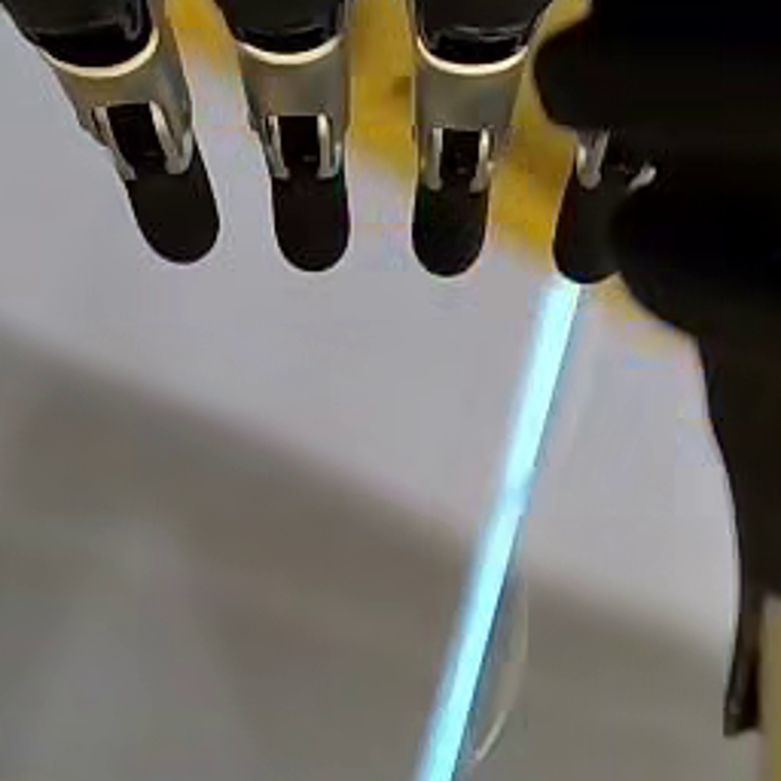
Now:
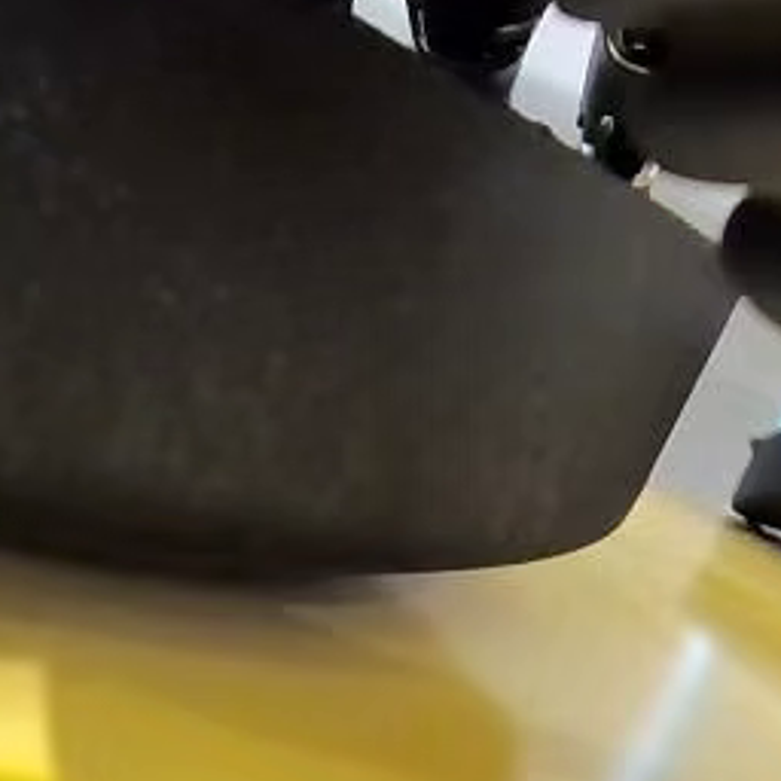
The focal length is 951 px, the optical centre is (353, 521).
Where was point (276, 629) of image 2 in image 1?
out of view
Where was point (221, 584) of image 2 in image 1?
out of view
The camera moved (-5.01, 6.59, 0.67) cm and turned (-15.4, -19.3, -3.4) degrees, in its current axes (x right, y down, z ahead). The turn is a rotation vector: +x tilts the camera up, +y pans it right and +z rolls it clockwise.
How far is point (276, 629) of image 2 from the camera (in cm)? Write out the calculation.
Match in image 1: out of view, so can't triangulate
Estimated depth ~ 12.2 cm
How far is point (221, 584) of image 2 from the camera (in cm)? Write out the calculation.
Match in image 1: out of view, so can't triangulate
Estimated depth ~ 12.3 cm
